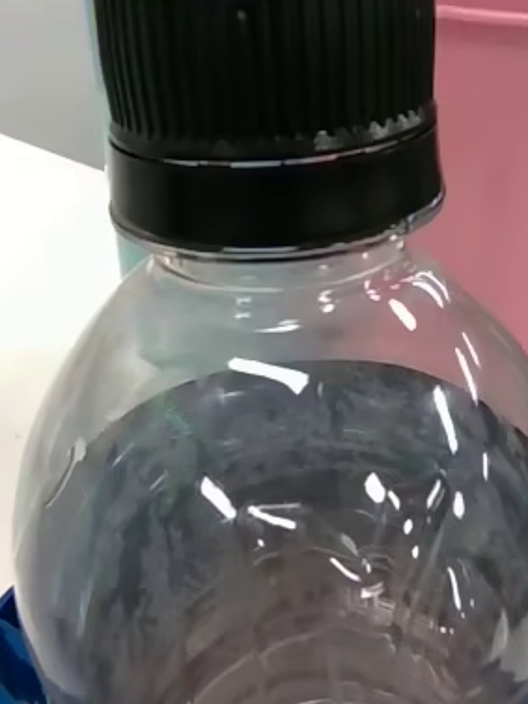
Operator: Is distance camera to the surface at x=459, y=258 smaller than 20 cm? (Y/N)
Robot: N
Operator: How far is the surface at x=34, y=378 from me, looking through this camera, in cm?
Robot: 43.7 cm
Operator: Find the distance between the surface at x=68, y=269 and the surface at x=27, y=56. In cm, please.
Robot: 116.8 cm
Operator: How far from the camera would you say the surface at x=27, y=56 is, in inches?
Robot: 59.6 in
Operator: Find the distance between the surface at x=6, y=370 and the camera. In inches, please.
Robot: 17.5 in
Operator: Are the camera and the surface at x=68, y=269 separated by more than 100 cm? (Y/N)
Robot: N
